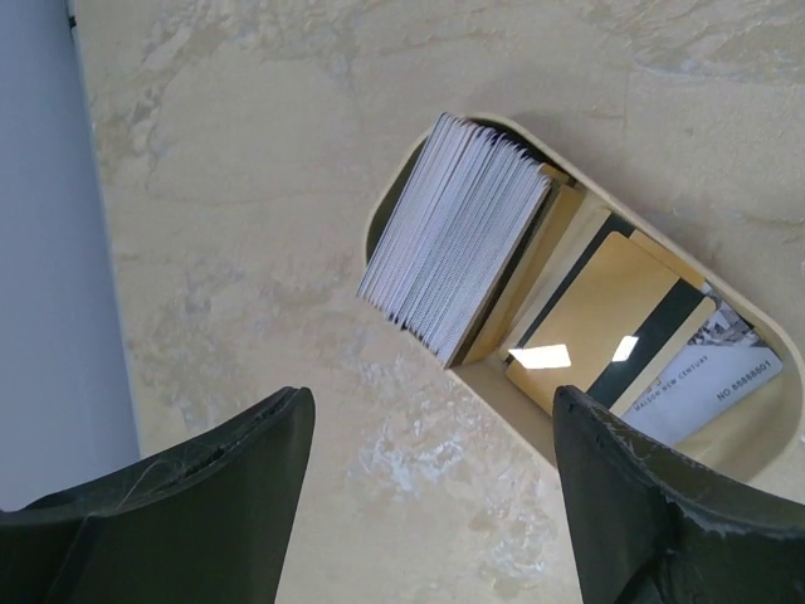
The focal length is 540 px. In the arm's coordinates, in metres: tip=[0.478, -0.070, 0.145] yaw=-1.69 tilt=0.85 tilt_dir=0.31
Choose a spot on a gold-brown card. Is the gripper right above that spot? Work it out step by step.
Gold-brown card: at (598, 321)
Where the gripper would land: (548, 344)
Gap right in the image ≈ 0.023 m
Gap up in the image ≈ 0.012 m
Image right, in the arm's axes = (cos(yaw), sin(yaw)) = (cos(-1.69), sin(-1.69)) = (-0.119, -0.993)
Image up, in the arm's axes = (-sin(yaw), cos(yaw)) = (0.993, -0.119)
Move = gap right × image right + gap up × image up = 0.023 × (-0.119, -0.993) + 0.012 × (0.993, -0.119) = (0.009, -0.024) m
New position = tip + move = (0.478, -0.070) + (0.009, -0.024) = (0.487, -0.094) m
Length of the move = √(0.009² + (-0.024)²) = 0.026 m
Lined up (within 0.02 m)? 0.026 ≥ 0.02, so no
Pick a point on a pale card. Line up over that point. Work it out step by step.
Pale card: at (711, 378)
Where the gripper would land: (548, 344)
Gap right in the image ≈ 0.071 m
Gap up in the image ≈ -0.011 m
Image right, in the arm's axes = (cos(yaw), sin(yaw)) = (cos(-1.69), sin(-1.69)) = (-0.119, -0.993)
Image up, in the arm's axes = (-sin(yaw), cos(yaw)) = (0.993, -0.119)
Move = gap right × image right + gap up × image up = 0.071 × (-0.119, -0.993) + (-0.011) × (0.993, -0.119) = (-0.019, -0.069) m
New position = tip + move = (0.478, -0.070) + (-0.019, -0.069) = (0.459, -0.139) m
Length of the move = √((-0.019)² + (-0.069)²) = 0.072 m
Lined up already (within 0.02 m)? 0.072 ≥ 0.02, so no
